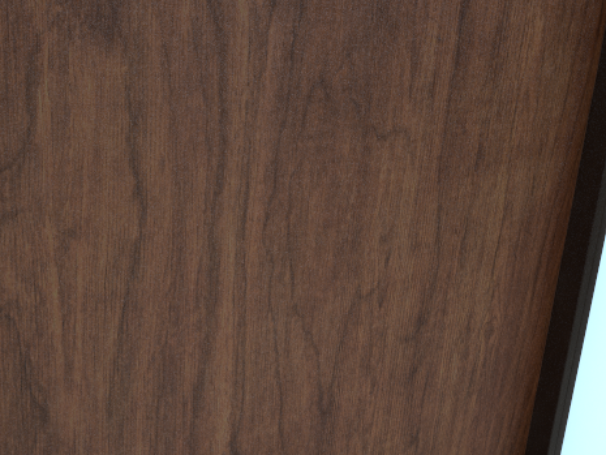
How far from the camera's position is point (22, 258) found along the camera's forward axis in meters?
1.21

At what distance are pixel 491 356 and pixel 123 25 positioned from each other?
2.84 ft

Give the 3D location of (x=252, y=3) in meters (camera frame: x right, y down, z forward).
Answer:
(-0.06, -0.24, 1.28)

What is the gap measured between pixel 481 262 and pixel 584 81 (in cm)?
30

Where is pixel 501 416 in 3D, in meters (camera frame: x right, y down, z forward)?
(0.32, 0.31, 1.86)

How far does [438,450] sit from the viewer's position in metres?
1.79

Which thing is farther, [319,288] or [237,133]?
[319,288]

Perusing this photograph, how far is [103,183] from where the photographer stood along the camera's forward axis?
1.24 metres

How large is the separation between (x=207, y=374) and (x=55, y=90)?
1.42 feet

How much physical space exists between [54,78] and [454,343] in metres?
0.80

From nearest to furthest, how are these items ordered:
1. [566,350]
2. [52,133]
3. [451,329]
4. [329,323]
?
1. [52,133]
2. [329,323]
3. [451,329]
4. [566,350]

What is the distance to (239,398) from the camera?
1.48 meters

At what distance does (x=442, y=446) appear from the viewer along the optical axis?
179cm

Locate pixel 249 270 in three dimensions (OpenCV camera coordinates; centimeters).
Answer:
(-7, 5, 141)

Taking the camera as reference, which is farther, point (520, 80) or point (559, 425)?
point (559, 425)

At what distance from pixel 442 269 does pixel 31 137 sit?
683 millimetres

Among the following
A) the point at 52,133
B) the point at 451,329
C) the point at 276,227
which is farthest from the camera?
the point at 451,329

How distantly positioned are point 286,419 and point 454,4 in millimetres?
582

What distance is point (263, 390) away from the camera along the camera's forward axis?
4.92 ft

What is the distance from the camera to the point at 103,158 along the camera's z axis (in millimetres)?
1229

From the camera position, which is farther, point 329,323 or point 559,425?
point 559,425

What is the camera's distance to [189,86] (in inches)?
49.8

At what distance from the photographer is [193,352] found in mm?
1401
